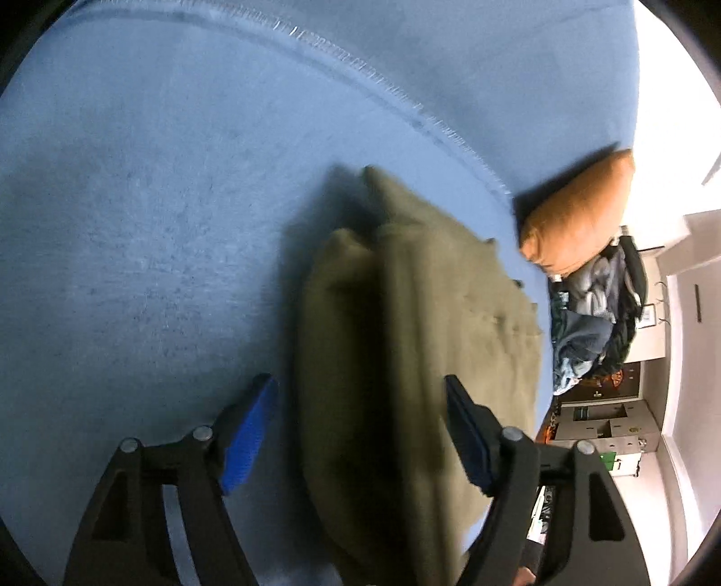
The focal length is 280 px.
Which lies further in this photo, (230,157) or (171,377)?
(230,157)

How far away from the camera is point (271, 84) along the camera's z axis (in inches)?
5.44

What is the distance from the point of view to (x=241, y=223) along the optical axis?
0.124 meters

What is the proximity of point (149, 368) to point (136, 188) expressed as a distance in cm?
7.9

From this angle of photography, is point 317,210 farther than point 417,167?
No

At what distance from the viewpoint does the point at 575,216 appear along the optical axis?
1.489 ft

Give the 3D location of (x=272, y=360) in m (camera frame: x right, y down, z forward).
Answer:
(-0.041, 0.027, 0.128)

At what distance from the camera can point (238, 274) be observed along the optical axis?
0.398 feet

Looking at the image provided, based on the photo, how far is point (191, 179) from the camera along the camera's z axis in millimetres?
105

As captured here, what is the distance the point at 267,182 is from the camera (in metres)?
0.135

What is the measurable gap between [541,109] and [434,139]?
196 mm

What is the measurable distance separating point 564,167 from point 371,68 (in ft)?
1.589

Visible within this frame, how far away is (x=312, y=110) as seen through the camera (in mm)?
162

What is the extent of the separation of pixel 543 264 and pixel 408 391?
0.722 metres

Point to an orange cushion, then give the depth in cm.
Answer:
(581, 217), 44.8 cm

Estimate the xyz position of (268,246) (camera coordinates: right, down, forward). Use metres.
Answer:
(-0.045, -0.030, 0.134)

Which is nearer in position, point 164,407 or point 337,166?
point 164,407

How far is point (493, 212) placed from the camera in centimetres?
44.2

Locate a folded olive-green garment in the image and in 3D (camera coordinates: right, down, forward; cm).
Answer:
(406, 343), at (1.9, 1.5, 10.5)

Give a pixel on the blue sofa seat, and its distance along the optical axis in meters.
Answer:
[135,235], 0.087 meters
